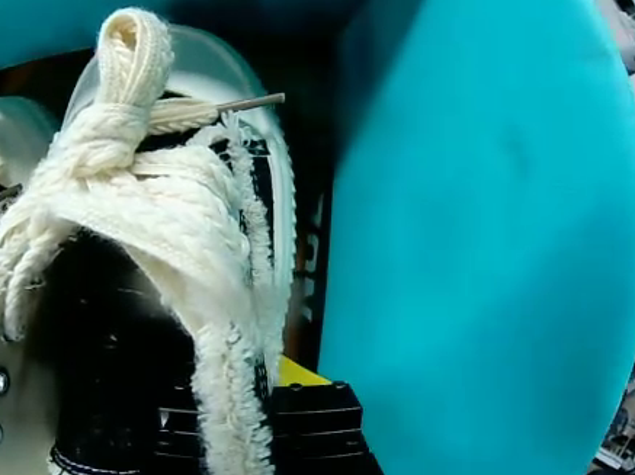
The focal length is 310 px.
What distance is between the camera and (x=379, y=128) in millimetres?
107

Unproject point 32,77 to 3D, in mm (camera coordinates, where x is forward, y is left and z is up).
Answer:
(109, 172, 106)

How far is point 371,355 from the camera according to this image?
10.5 centimetres

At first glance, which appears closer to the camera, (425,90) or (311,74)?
(425,90)

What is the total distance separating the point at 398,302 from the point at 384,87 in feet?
0.249

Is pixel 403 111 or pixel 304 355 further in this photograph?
pixel 304 355

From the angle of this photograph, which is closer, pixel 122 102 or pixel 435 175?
pixel 122 102

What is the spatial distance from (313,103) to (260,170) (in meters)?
0.079

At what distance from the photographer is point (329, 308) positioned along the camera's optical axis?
13.4cm

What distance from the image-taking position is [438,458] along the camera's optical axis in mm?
66

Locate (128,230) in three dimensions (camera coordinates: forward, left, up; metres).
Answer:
(0.056, 0.039, 0.002)

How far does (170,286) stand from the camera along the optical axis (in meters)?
0.058

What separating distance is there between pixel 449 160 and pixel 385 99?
0.132 feet

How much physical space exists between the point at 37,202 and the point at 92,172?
1.7cm

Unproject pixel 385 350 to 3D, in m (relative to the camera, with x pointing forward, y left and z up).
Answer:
(0.098, -0.024, -0.038)

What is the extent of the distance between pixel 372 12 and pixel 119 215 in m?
0.125

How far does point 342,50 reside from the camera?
13.4 centimetres

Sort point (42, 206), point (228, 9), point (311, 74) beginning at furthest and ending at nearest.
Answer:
point (311, 74), point (228, 9), point (42, 206)

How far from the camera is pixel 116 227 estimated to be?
55 millimetres

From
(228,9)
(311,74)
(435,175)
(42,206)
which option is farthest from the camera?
(311,74)

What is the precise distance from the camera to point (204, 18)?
121 millimetres

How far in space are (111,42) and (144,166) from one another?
0.140 feet

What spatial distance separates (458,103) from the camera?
7.2 centimetres
